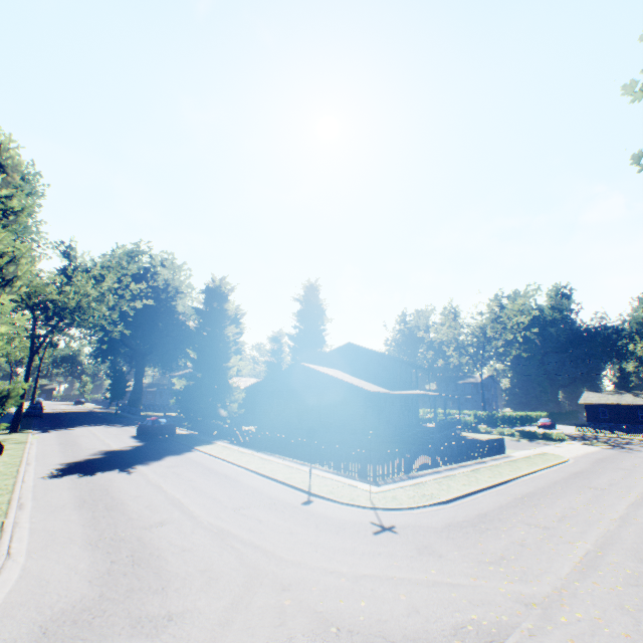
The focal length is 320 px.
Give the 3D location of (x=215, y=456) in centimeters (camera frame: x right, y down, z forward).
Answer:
(-649, 827, 1969)

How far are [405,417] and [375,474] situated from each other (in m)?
22.9

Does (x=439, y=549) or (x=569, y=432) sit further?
(x=569, y=432)

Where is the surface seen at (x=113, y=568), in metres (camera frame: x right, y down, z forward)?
(-4.47, 5.28, 6.89)

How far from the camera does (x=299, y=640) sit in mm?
5012

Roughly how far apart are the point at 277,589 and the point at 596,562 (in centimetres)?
776

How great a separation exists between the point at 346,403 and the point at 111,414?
1817 inches

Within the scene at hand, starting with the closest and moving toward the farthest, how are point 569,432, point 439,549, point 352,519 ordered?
point 439,549, point 352,519, point 569,432

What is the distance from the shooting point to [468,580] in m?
6.86

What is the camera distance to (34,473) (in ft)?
47.7

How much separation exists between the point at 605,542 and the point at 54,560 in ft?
46.3

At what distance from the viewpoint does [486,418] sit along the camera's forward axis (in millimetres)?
56594

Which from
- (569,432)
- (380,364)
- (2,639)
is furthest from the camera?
(569,432)

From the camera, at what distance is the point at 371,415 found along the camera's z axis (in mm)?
27625

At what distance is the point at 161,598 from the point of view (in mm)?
5926

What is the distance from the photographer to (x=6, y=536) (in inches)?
317

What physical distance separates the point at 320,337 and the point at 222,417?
98.9 ft

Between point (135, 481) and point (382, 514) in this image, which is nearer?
point (382, 514)

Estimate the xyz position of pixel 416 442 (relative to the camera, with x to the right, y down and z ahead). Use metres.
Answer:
(8.81, 11.23, 29.83)

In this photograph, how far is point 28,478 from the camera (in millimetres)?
13703

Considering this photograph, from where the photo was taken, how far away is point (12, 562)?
278 inches

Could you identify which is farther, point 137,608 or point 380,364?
point 380,364

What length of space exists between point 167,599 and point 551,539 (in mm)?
9979
